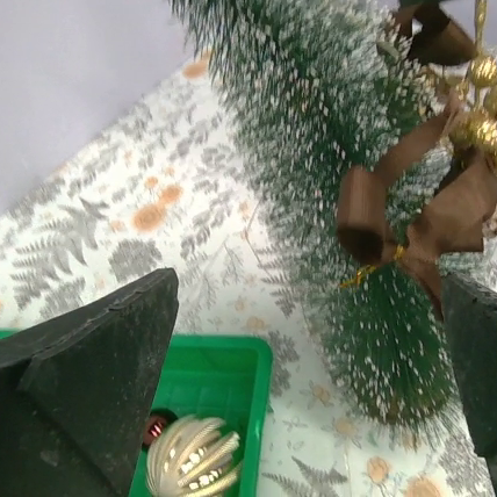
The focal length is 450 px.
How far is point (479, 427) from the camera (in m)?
0.113
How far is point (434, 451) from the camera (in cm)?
37.2
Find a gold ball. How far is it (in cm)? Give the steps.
Pixel: (484, 72)
Opposite edges: (484, 56), (484, 87)
Size in the image = 87 − 56 = 31 px
Physical size ≈ 1.5 cm
Distance = focal length × physical size ÷ size in the image = 450 × 1.5 ÷ 31 = 21.8 cm
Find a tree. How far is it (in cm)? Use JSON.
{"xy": [318, 102], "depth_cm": 18.2}
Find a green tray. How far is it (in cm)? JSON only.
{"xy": [215, 375], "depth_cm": 42.6}
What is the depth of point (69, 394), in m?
0.085
